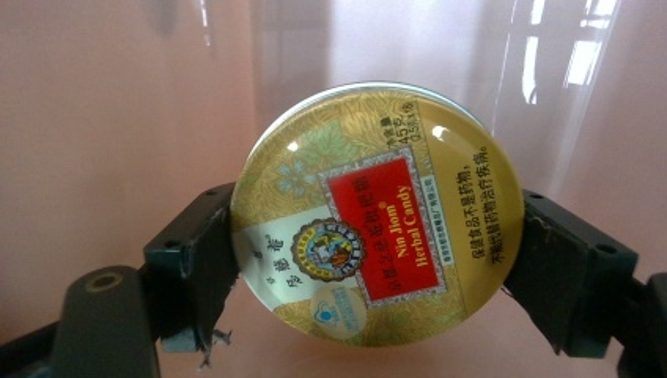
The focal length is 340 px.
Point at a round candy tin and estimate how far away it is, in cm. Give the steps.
Position in the image: (378, 200)
Edge pixels: (234, 225), (521, 203)
Apparent size = sqrt((521 - 234)^2 + (225 - 203)^2) = 288 px
Physical size ≈ 6.5 cm
Depth = focal length * physical size / apparent size = 340 * 6.5 / 288 = 7.7 cm
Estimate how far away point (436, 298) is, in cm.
8.3
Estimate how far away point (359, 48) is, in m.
0.142
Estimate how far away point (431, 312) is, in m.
0.085
